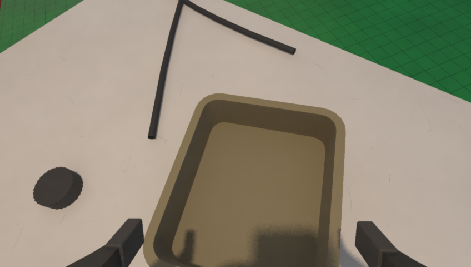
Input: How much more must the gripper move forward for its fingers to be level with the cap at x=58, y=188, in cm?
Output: Estimated 8.7 centimeters.
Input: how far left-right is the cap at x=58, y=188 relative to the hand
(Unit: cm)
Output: Should be 15.2 centimeters to the left.
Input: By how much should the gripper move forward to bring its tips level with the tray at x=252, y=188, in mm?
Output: 89 millimeters along the approach axis.
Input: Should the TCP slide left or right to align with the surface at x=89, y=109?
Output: Left, I think.
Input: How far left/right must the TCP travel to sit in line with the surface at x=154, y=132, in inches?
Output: Around 3.3 inches to the left.
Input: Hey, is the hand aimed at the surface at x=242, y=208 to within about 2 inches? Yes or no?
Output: Yes.
